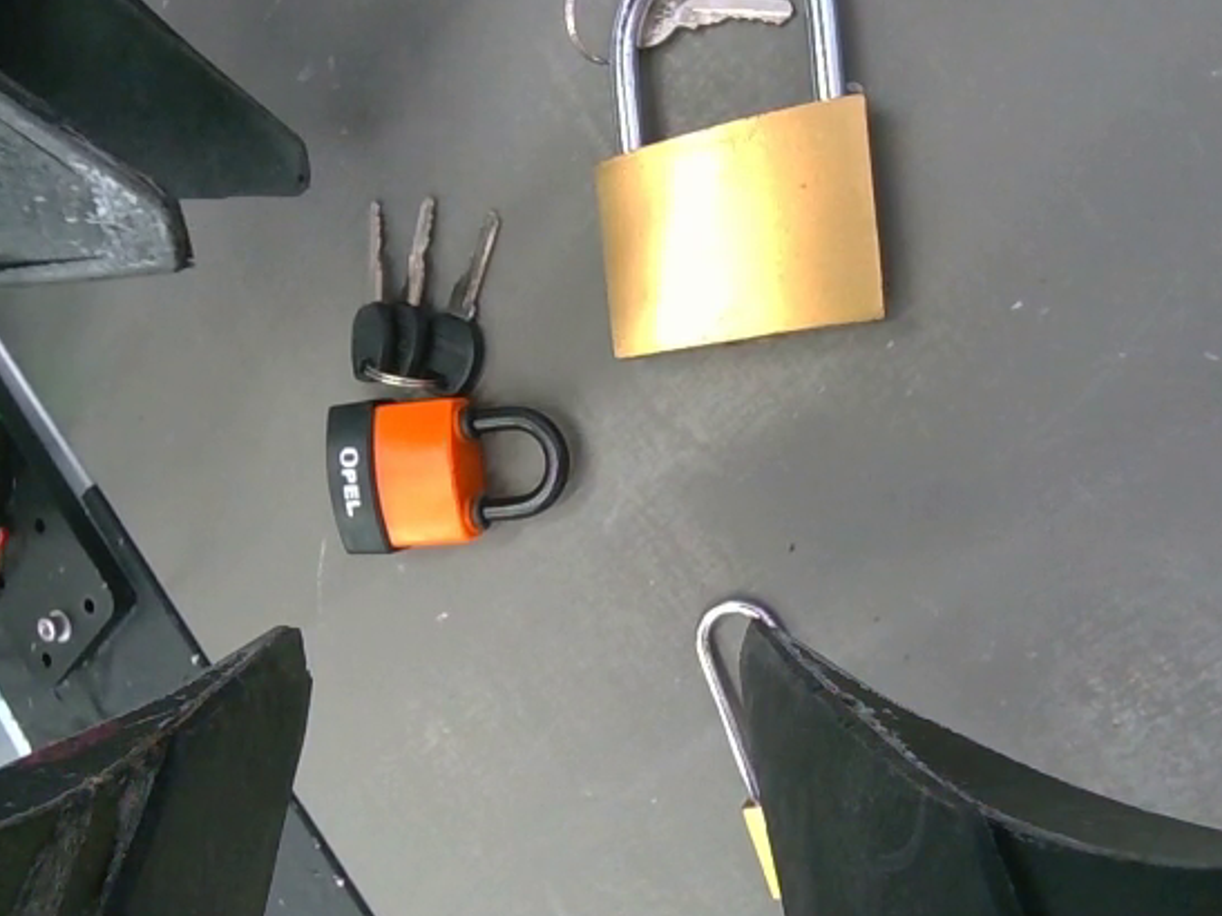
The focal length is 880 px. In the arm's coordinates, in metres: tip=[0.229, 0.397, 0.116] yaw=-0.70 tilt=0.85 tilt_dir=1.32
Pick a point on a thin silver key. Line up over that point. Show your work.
Thin silver key: at (468, 289)
Where the gripper would land: (696, 558)
Gap right in the image: about -0.070 m
Gap up in the image: about 0.075 m
Image right, in the arm's axes = (cos(yaw), sin(yaw)) = (cos(-0.70), sin(-0.70)) = (0.765, -0.644)
Image up, in the arm's axes = (-sin(yaw), cos(yaw)) = (0.644, 0.765)
Move = gap right * image right + gap up * image up = -0.070 * (0.765, -0.644) + 0.075 * (0.644, 0.765) = (-0.005, 0.102) m
Goal = tip + move = (0.229, 0.397) + (-0.005, 0.102) = (0.224, 0.499) m
Distance to move = sqrt((-0.005)^2 + 0.102^2) = 0.102 m
Lined up before the move (within 0.02 m)? 0.102 >= 0.02, so no
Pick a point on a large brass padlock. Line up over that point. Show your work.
Large brass padlock: at (740, 226)
Where the gripper would land: (696, 558)
Gap right in the image: about 0.014 m
Gap up in the image: about 0.083 m
Image right, in the arm's axes = (cos(yaw), sin(yaw)) = (cos(-0.70), sin(-0.70)) = (0.765, -0.644)
Image up, in the arm's axes = (-sin(yaw), cos(yaw)) = (0.644, 0.765)
Move = gap right * image right + gap up * image up = 0.014 * (0.765, -0.644) + 0.083 * (0.644, 0.765) = (0.064, 0.054) m
Goal = tip + move = (0.229, 0.397) + (0.064, 0.054) = (0.293, 0.451) m
Distance to move = sqrt(0.064^2 + 0.054^2) = 0.084 m
Lined up before the move (within 0.02 m)? 0.084 >= 0.02, so no
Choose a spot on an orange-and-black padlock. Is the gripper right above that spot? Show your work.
Orange-and-black padlock: at (403, 461)
Where the gripper would land: (696, 558)
Gap right in the image: about -0.081 m
Gap up in the image: about 0.025 m
Image right, in the arm's axes = (cos(yaw), sin(yaw)) = (cos(-0.70), sin(-0.70)) = (0.765, -0.644)
Image up, in the arm's axes = (-sin(yaw), cos(yaw)) = (0.644, 0.765)
Move = gap right * image right + gap up * image up = -0.081 * (0.765, -0.644) + 0.025 * (0.644, 0.765) = (-0.046, 0.071) m
Goal = tip + move = (0.229, 0.397) + (-0.046, 0.071) = (0.183, 0.468) m
Distance to move = sqrt((-0.046)^2 + 0.071^2) = 0.085 m
Lined up (within 0.02 m)? 0.085 >= 0.02, so no
